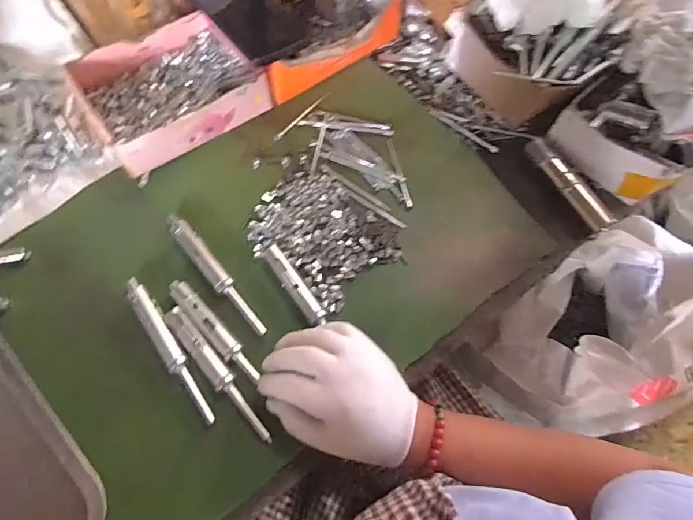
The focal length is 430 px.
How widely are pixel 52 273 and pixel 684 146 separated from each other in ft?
2.08

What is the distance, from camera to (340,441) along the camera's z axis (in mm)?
328

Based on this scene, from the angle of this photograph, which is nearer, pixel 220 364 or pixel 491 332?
pixel 220 364

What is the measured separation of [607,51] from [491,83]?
11.9 centimetres

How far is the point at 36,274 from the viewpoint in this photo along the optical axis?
1.383 ft

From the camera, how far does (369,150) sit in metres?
0.49

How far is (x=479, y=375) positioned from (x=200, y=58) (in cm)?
54.6

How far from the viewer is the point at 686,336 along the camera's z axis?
642 millimetres

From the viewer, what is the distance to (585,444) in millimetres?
372

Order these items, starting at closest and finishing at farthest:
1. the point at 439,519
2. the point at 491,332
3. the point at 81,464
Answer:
1. the point at 439,519
2. the point at 81,464
3. the point at 491,332

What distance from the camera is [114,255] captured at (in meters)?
0.43

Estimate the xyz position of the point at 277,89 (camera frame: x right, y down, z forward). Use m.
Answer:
(-0.079, -0.195, 0.493)

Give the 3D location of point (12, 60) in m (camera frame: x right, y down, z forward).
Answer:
(-0.389, -0.232, 0.500)

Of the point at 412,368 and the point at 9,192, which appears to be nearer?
the point at 412,368

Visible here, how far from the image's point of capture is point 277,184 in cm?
45.9

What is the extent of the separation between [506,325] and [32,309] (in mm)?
574

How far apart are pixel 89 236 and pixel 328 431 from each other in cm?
31.0

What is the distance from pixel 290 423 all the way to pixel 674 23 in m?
0.51

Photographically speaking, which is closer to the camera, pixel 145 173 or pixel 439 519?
pixel 439 519

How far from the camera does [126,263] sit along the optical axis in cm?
43.1

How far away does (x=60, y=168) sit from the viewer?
458 millimetres

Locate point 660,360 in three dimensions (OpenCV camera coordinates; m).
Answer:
(0.436, 0.139, 0.596)

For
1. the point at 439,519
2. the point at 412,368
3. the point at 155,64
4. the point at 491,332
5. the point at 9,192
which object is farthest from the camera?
the point at 491,332
